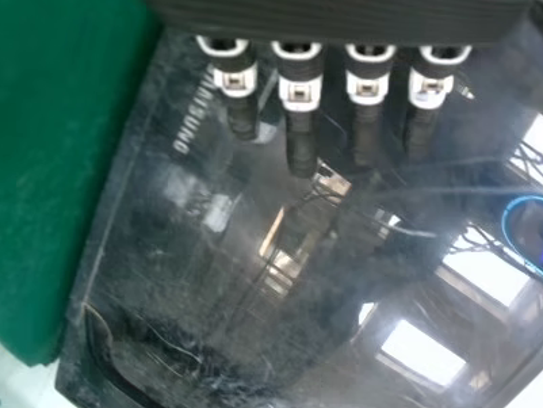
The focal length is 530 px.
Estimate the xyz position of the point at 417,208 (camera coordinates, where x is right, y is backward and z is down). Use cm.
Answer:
(6.5, -23.1, 0.2)

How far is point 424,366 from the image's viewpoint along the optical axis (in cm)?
26.5

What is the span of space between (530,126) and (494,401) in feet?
0.505

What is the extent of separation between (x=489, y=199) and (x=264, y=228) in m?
0.107

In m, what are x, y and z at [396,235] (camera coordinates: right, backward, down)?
(0.057, -0.240, 0.015)

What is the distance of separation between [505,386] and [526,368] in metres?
0.016

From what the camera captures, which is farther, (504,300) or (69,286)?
(69,286)

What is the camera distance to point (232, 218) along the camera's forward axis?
0.860 ft

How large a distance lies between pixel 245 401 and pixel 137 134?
0.550 feet

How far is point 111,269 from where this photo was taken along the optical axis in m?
0.299

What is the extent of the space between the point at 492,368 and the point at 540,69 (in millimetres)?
155

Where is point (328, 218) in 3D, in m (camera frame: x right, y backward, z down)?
(0.026, -0.247, 0.007)

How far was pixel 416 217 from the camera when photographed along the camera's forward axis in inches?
9.20

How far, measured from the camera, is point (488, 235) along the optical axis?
0.227m

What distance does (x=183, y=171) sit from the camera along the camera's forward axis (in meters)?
0.259

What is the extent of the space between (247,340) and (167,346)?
0.053 meters

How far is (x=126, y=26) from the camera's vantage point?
228mm

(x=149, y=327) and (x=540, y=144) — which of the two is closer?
(x=540, y=144)

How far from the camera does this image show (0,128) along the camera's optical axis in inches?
7.56

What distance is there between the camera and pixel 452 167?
8.62 inches
